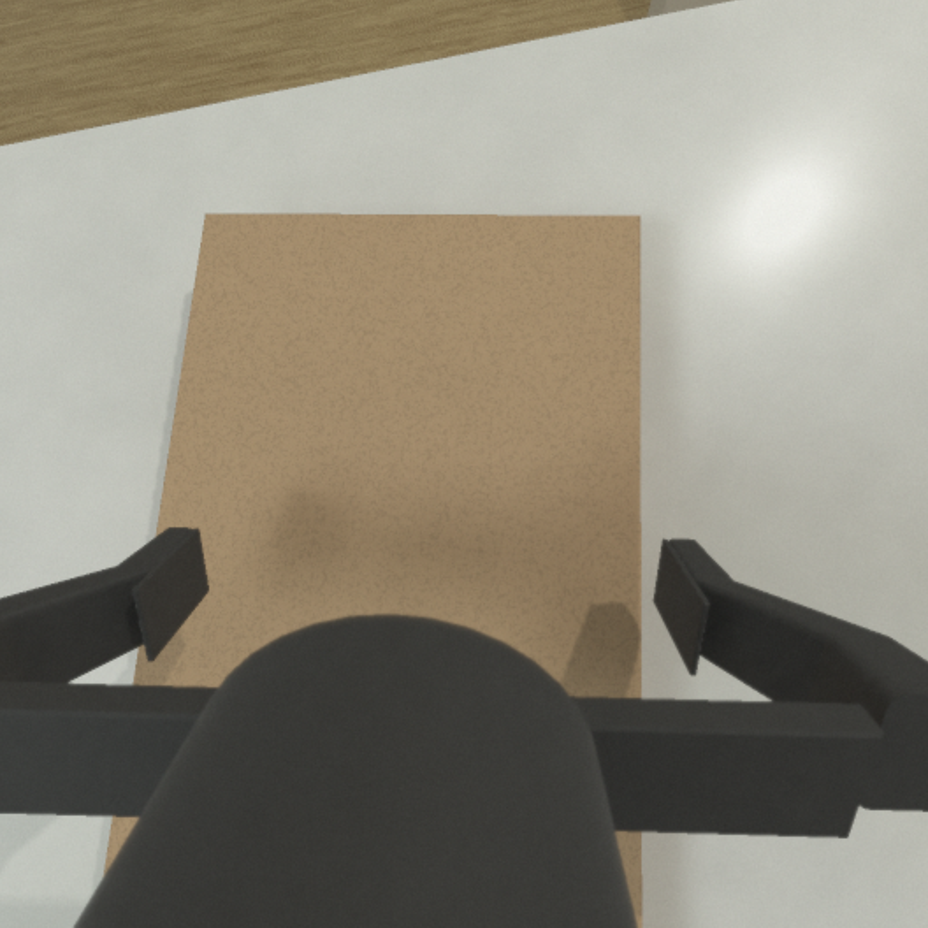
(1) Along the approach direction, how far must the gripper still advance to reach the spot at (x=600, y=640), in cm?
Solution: Roughly 0.6 cm.
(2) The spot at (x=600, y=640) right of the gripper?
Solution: Yes
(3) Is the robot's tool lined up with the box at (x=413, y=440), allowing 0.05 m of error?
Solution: Yes
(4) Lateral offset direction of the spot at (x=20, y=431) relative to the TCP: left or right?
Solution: Should be left.
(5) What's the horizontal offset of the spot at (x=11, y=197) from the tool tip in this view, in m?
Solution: 0.176 m left, roughly.
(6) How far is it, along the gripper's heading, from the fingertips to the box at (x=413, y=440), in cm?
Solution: About 3.5 cm, forward only.
